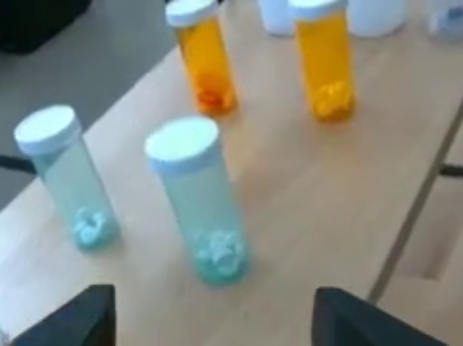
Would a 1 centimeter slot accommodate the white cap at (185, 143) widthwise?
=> no
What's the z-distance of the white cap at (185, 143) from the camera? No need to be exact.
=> Around 21 centimeters.
